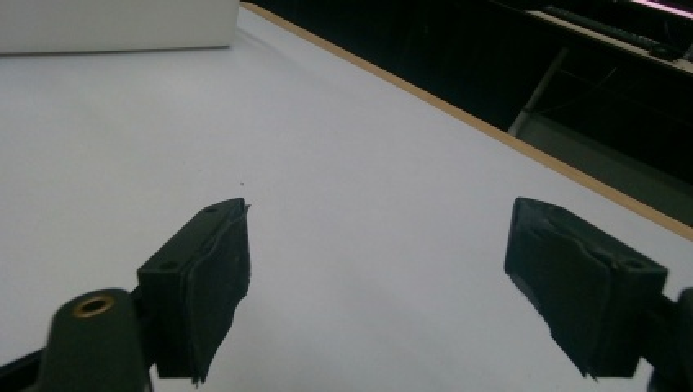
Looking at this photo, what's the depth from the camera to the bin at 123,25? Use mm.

311 mm.

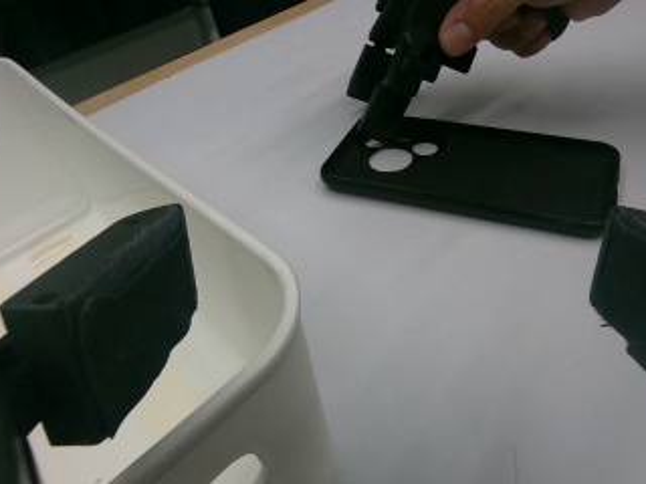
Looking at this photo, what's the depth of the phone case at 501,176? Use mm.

257 mm.

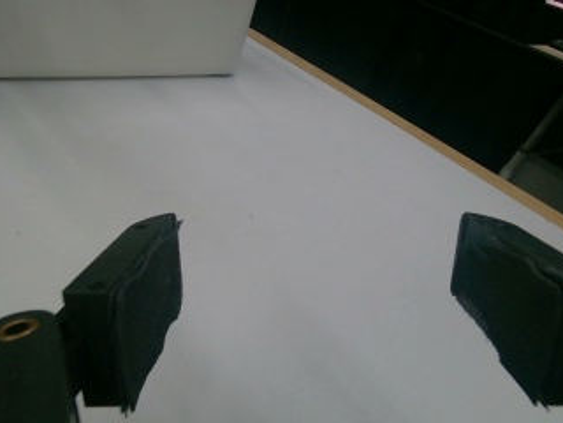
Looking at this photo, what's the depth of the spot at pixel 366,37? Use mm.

1524 mm.

